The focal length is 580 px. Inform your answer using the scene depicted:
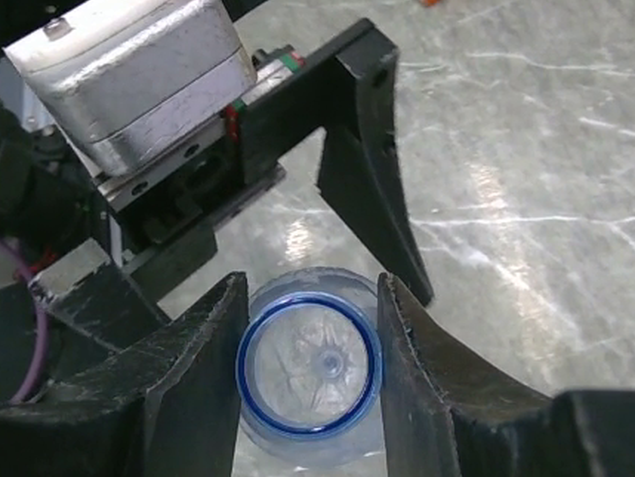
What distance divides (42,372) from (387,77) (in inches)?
16.60

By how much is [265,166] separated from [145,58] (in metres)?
0.104

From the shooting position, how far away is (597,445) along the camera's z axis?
1.25 inches

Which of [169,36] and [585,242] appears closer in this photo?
[169,36]

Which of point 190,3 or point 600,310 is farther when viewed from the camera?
point 600,310

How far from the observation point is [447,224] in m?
0.430

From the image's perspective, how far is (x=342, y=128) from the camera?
212mm

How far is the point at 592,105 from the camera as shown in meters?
0.422

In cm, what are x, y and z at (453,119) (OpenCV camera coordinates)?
(10.7, -9.4, 45.3)

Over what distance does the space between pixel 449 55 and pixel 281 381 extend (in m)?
0.403

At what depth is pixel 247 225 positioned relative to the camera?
0.480 m

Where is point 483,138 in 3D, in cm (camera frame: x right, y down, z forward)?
(12.7, -7.7, 44.1)

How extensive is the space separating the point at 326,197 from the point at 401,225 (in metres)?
0.042

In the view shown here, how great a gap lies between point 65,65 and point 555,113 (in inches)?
15.52

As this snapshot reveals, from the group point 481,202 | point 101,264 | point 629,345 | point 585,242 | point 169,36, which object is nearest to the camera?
point 169,36

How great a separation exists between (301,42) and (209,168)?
355mm

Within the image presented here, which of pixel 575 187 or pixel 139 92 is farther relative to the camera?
pixel 575 187

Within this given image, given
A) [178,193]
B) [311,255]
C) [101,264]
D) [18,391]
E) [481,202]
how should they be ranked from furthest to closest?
[18,391] → [311,255] → [481,202] → [178,193] → [101,264]

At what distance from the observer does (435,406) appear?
0.224 ft

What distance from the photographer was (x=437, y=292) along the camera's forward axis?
41.7 centimetres

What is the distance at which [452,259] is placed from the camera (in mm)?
420

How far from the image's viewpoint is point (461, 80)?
46.2 centimetres

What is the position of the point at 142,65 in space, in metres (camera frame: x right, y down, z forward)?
(-0.035, -0.035, 0.116)
